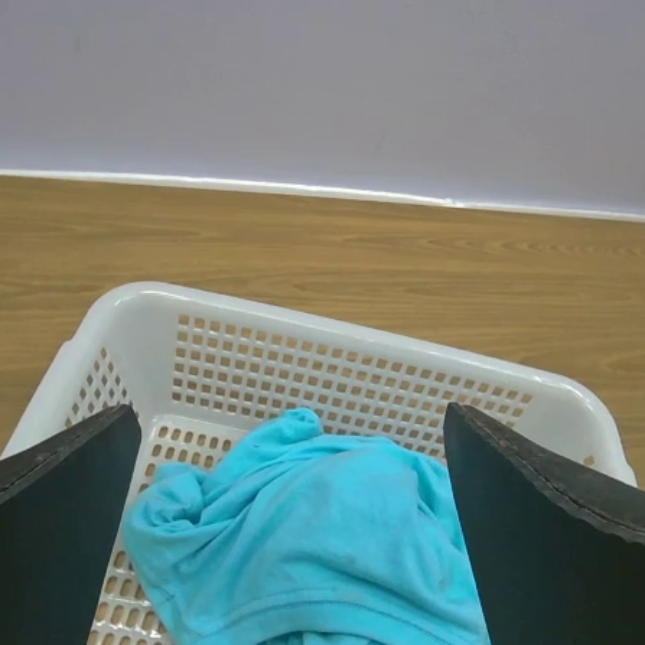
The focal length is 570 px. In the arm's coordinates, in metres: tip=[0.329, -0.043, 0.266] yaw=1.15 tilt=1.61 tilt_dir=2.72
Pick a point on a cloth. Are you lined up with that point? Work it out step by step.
Cloth: at (303, 566)
Where the gripper would land if lowered straight down: (232, 638)
Offset right in the image ≈ 0.033 m
Offset up in the image ≈ 0.028 m
Image right, in the arm's axes = (cos(yaw), sin(yaw)) = (cos(1.15), sin(1.15)) = (0.408, 0.913)
Image up, in the arm's axes = (-sin(yaw), cos(yaw)) = (-0.913, 0.408)
Move = offset right × image right + offset up × image up = 0.033 × (0.408, 0.913) + 0.028 × (-0.913, 0.408) = (-0.012, 0.042) m
New position = tip + move = (0.329, -0.043) + (-0.012, 0.042) = (0.317, -0.001) m
Distance to move = √((-0.012)² + 0.042²) = 0.044 m
Lined up (within 0.02 m)? 0.044 ≥ 0.02, so no
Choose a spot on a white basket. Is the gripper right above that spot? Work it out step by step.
White basket: at (208, 364)
Where the gripper would land if lowered straight down: (232, 638)
Offset right in the image ≈ -0.033 m
Offset up in the image ≈ 0.168 m
Image right, in the arm's axes = (cos(yaw), sin(yaw)) = (cos(1.15), sin(1.15)) = (0.408, 0.913)
Image up, in the arm's axes = (-sin(yaw), cos(yaw)) = (-0.913, 0.408)
Move = offset right × image right + offset up × image up = -0.033 × (0.408, 0.913) + 0.168 × (-0.913, 0.408) = (-0.167, 0.038) m
New position = tip + move = (0.329, -0.043) + (-0.167, 0.038) = (0.162, -0.005) m
Distance to move = √((-0.167)² + 0.038²) = 0.171 m
Lined up (within 0.02 m)? 0.171 ≥ 0.02, so no
